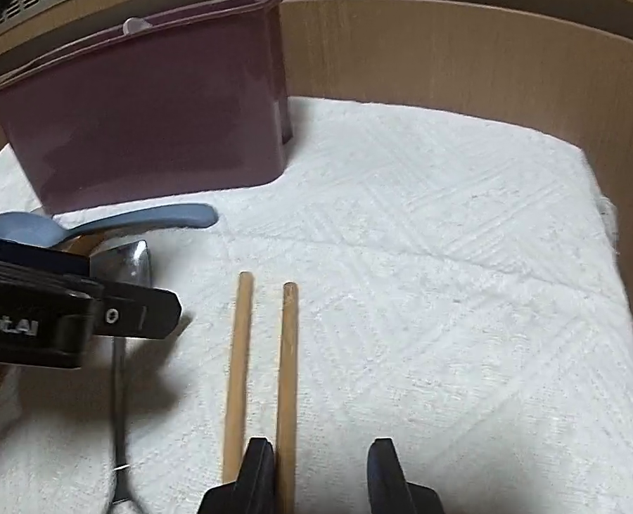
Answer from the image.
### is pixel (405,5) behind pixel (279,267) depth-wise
yes

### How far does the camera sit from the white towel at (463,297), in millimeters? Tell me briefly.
Around 165 millimeters.

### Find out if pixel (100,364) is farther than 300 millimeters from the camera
no

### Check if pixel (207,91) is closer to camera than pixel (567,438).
no

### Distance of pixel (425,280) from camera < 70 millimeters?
no

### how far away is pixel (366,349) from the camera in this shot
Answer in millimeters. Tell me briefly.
151 millimeters, roughly.

